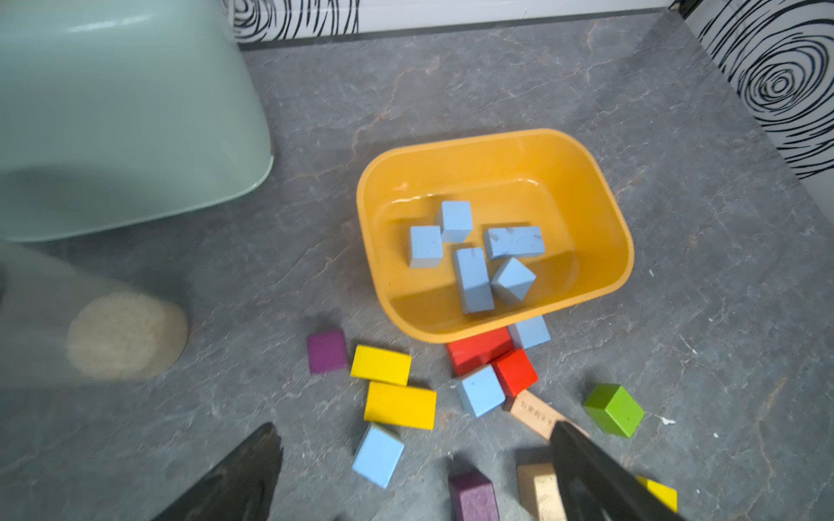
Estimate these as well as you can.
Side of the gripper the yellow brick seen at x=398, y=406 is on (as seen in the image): left
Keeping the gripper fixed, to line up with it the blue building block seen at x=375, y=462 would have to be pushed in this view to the right.
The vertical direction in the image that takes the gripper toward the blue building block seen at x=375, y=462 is down.
